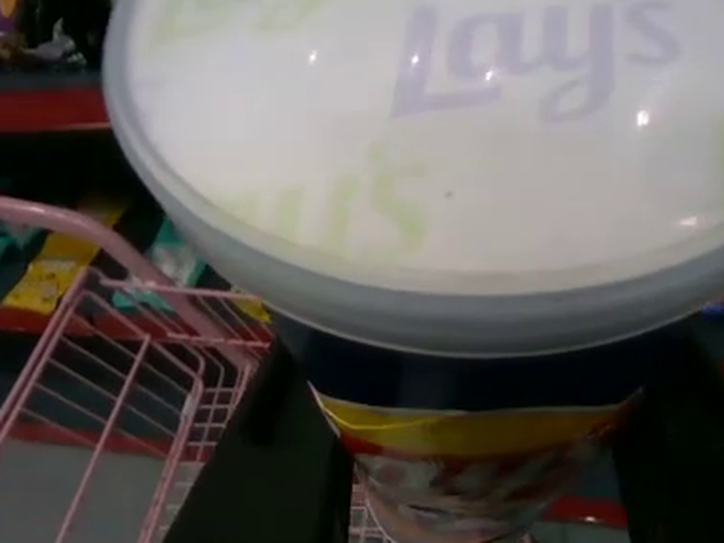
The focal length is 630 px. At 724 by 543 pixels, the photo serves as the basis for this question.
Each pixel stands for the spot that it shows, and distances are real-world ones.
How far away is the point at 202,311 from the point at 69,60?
29.9cm

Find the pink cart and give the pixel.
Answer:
(69,402)

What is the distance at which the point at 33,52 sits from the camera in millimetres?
690

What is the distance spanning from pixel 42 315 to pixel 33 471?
1.968ft

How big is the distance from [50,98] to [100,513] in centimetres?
99.3

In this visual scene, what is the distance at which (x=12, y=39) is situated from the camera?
0.688 metres

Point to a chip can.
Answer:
(484, 100)

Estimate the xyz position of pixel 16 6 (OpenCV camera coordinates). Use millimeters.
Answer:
(-343, -266, 670)

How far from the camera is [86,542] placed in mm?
1330

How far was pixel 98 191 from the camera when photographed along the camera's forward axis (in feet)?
4.085

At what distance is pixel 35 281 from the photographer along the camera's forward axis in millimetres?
1104

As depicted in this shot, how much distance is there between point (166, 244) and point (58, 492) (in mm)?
732

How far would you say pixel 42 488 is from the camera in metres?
1.442

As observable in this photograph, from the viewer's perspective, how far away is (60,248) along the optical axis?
1.130m

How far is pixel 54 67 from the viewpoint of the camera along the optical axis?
2.302 feet

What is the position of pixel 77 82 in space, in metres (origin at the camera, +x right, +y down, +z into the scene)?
(-0.293, -0.196, 0.687)
